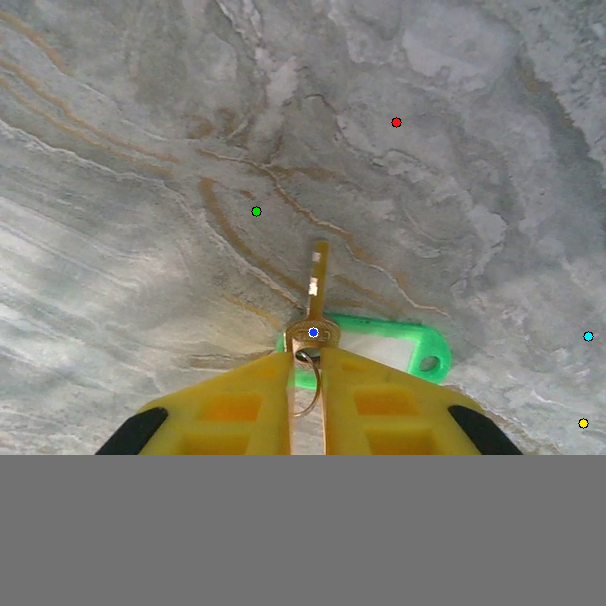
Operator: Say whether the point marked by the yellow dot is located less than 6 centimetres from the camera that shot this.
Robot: No
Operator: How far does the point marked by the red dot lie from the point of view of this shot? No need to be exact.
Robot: 8 centimetres
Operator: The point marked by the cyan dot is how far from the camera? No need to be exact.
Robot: 11 centimetres
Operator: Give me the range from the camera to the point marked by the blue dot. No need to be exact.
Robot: 10 centimetres
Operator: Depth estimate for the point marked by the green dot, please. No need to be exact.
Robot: 9 centimetres
